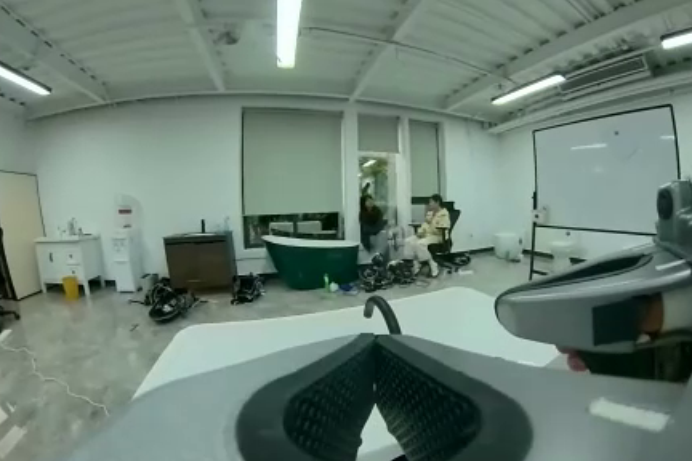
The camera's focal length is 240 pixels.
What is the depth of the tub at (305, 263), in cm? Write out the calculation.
True size ~ 101.4 cm
Opposite edges: (273, 261), (356, 267)
Size in pixels = sqrt((356 - 273)**2 + (267 - 261)**2) = 83 px
Depth = focal length * true size / size in pixels = 240 * 101.4 / 83 = 293.2 cm
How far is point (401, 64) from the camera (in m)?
2.729
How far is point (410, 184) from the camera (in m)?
3.956
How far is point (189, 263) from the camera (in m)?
2.375
